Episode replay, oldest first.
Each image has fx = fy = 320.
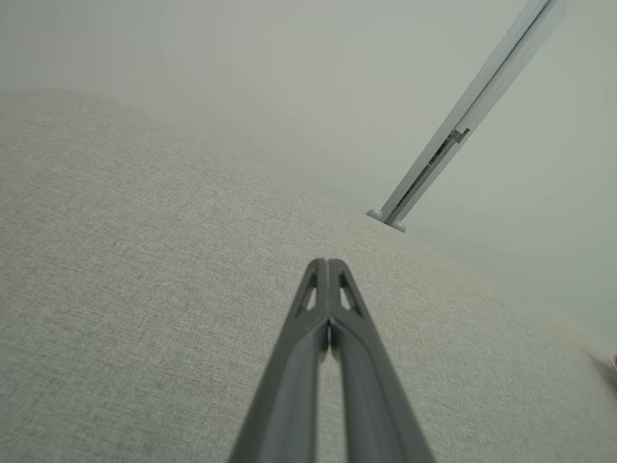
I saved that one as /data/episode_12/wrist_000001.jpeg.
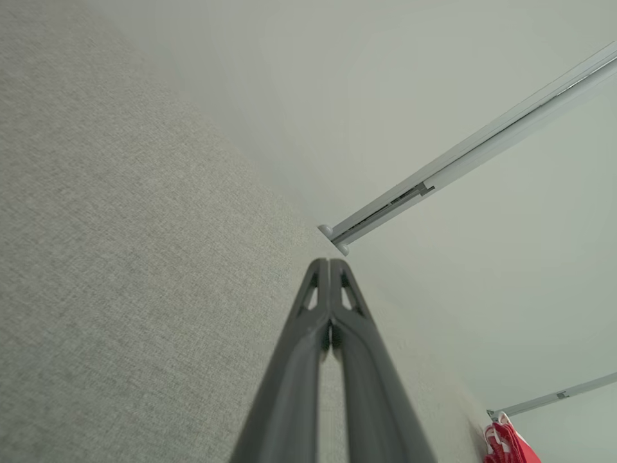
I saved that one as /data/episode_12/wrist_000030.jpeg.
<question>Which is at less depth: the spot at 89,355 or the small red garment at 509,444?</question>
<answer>spot at 89,355</answer>
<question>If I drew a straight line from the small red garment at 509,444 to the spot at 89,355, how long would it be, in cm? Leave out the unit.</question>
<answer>53.8</answer>
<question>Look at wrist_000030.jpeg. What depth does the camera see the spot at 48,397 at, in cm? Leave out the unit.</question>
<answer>13.0</answer>
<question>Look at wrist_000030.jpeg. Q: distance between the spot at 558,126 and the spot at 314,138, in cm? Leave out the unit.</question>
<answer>51.6</answer>
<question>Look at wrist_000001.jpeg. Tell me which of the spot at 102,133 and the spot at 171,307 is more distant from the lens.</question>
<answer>spot at 102,133</answer>
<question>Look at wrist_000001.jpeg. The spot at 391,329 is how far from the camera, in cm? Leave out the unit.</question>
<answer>26.1</answer>
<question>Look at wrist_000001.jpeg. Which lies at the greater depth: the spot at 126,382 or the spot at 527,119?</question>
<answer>spot at 527,119</answer>
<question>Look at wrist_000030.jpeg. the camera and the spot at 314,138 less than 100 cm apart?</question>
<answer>Yes.</answer>
